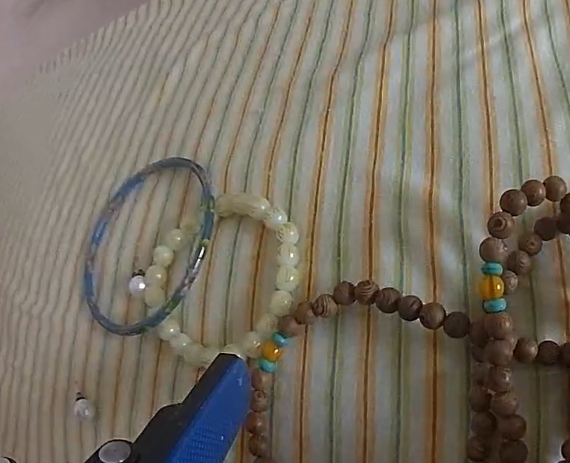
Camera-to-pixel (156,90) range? Depth: 219 mm.
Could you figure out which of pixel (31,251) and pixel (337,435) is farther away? Pixel (31,251), by depth.
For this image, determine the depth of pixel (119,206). The depth is 193 mm.
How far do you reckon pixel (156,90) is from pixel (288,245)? It's about 127 mm.
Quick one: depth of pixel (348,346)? About 125 mm from the camera.
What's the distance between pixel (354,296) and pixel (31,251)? Around 174 mm.
